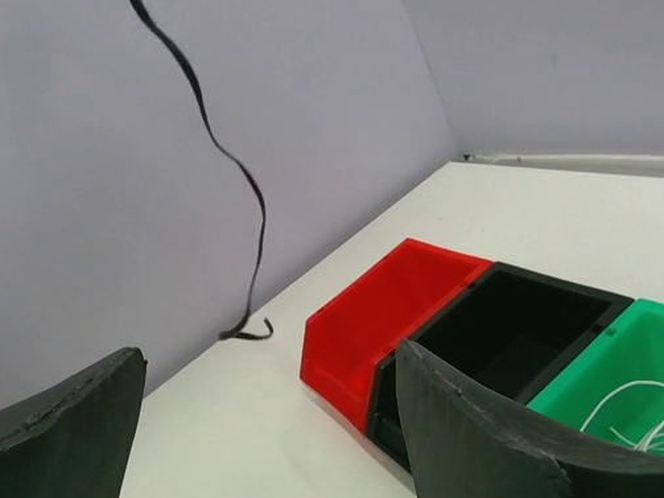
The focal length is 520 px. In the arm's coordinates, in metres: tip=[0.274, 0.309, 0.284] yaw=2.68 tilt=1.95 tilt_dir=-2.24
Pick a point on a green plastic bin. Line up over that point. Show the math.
Green plastic bin: at (655, 344)
Spot straight below the gripper: below the image
Error right in the image: about 0.167 m
Error up in the image: about 0.153 m
Image right, in the arm's axes = (cos(yaw), sin(yaw)) = (cos(2.68), sin(2.68)) = (-0.895, 0.445)
Image up, in the arm's axes = (-sin(yaw), cos(yaw)) = (-0.445, -0.895)
Move = error right * image right + error up * image up = 0.167 * (-0.895, 0.445) + 0.153 * (-0.445, -0.895) = (-0.218, -0.063) m
Target = tip + move = (0.274, 0.309) + (-0.218, -0.063) = (0.056, 0.246) m
Length of the move = sqrt((-0.218)^2 + (-0.063)^2) = 0.227 m
Lined up already (within 0.02 m)? 0.227 >= 0.02, so no
